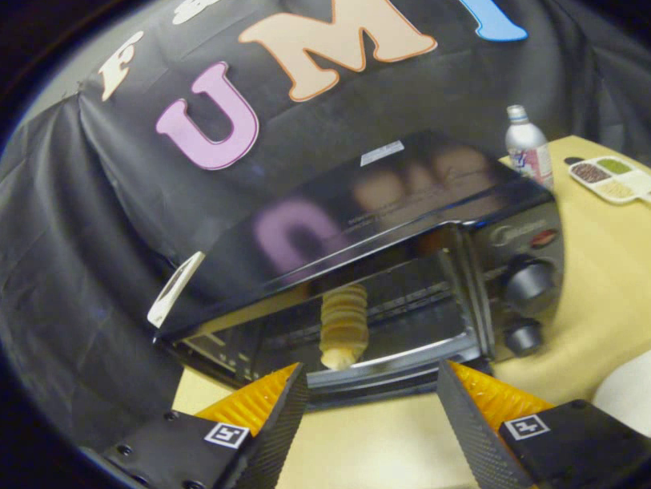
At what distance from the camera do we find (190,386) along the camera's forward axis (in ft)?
1.332

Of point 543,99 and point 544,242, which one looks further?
point 543,99

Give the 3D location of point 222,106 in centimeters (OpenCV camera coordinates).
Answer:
(-28.7, -41.1, 55.4)

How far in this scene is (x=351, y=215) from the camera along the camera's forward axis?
16.3cm

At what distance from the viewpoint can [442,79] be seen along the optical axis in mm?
442

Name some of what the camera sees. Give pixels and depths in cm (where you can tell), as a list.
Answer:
- bottle [526,146]: 25.4 cm
- black toaster oven [415,205]: 13.0 cm
- white tag [174,289]: 46.8 cm
- yellow table [639,286]
- white plate [648,385]

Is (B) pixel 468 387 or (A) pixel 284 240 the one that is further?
(A) pixel 284 240

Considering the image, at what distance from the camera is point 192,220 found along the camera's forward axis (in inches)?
30.55

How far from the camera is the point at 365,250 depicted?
0.121m

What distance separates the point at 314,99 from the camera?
20.71 inches

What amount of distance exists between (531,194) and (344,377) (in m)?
0.241

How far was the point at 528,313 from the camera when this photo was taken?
10.6 cm

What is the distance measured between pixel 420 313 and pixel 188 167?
0.752 m

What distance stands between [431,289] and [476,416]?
194mm

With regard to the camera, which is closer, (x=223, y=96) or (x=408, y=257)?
(x=408, y=257)

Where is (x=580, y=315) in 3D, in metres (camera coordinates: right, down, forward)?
(0.259, 0.080, 0.163)

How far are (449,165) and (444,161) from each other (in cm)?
1.2

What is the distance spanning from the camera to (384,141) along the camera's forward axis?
57.3cm
